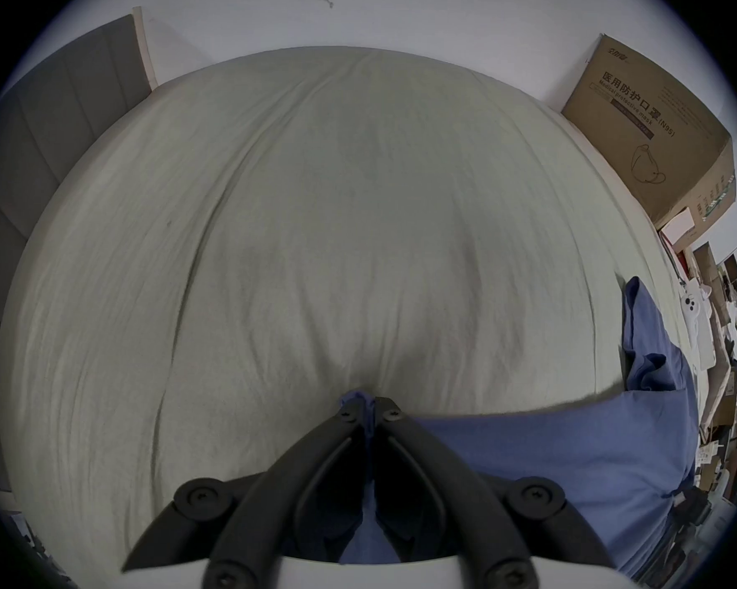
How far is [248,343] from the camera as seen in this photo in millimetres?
95

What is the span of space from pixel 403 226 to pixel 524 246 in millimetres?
89

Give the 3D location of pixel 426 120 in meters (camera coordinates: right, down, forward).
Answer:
(0.061, -0.185, 0.202)

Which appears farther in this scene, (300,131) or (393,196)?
(300,131)

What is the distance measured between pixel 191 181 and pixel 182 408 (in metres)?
0.158

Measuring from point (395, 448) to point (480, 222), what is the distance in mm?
140

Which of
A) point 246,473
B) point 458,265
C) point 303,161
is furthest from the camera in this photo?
point 303,161

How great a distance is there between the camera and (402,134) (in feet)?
0.589

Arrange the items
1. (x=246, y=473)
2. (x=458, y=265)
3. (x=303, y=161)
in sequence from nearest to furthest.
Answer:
(x=246, y=473)
(x=458, y=265)
(x=303, y=161)

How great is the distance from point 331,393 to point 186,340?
75mm

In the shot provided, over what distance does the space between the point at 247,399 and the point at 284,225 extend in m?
0.091

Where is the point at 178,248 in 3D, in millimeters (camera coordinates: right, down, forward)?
(-113, -29, 110)

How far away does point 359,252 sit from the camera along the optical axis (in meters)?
0.120

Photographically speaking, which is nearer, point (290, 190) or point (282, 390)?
point (282, 390)

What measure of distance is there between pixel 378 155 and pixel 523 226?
12.2 cm

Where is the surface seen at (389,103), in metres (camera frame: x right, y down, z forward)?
(0.024, -0.218, 0.212)

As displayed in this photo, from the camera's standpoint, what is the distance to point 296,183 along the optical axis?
0.138m

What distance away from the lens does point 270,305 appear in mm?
103

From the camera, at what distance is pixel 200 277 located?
105 millimetres

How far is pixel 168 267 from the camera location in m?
0.105

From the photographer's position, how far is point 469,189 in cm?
15.6

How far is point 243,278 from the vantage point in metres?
0.107

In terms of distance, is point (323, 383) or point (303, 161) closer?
point (323, 383)
